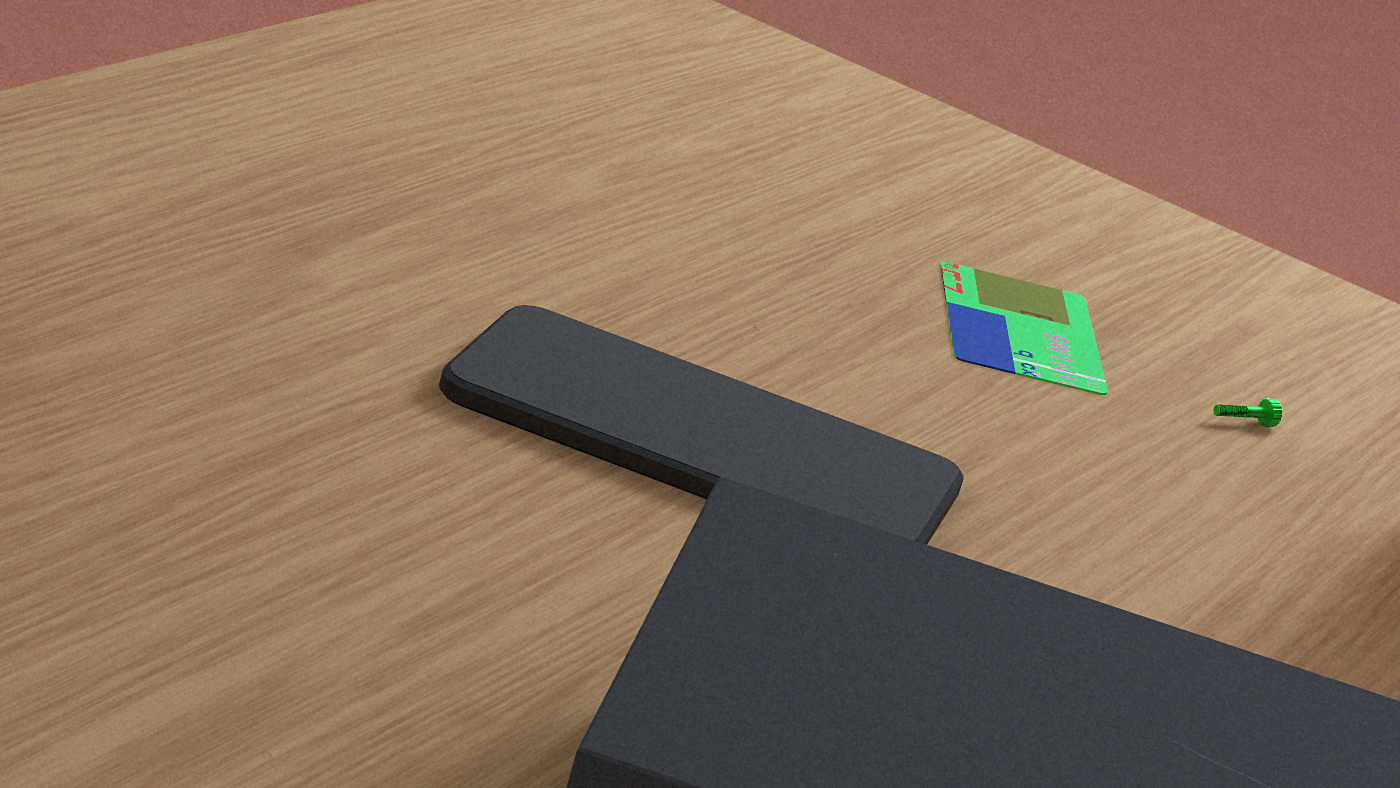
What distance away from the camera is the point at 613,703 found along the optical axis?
72.5 centimetres

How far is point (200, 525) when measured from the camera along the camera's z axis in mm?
883

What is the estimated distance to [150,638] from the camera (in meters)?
0.82

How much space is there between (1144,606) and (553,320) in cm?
20.5

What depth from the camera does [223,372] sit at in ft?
3.18

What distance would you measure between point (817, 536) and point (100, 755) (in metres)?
0.18

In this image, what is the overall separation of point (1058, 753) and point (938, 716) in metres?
0.03

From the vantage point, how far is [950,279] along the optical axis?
1.18 meters

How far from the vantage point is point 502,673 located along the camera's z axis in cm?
85.4

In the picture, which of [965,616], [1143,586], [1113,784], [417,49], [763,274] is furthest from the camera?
[417,49]

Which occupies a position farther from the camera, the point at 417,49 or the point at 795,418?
the point at 417,49

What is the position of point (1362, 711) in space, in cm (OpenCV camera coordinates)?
(16.2, 7.8, 81.5)

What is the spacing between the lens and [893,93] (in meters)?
1.36

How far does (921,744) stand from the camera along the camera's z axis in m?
0.74

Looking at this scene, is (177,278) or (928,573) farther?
(177,278)

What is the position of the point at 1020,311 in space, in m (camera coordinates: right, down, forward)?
(0.113, -0.029, 1.172)

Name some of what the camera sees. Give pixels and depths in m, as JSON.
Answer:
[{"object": "phone", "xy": [692, 423], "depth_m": 1.000}]

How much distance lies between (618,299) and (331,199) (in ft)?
0.34
